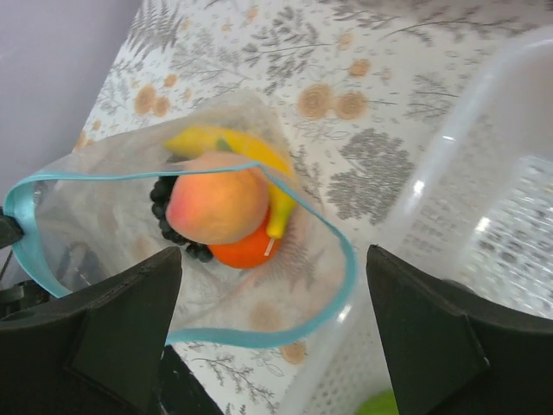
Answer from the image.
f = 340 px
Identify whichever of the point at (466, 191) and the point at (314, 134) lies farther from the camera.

the point at (314, 134)

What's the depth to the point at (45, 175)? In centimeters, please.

16.5 cm

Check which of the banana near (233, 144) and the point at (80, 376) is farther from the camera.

the banana near (233, 144)

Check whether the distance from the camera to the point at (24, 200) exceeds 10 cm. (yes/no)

yes

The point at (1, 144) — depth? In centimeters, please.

54.5 cm

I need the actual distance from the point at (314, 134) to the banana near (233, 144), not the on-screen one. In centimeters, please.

8.7 cm

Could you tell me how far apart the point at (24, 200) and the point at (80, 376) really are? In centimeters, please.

13.1 cm

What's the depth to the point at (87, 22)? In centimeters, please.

52.9 cm

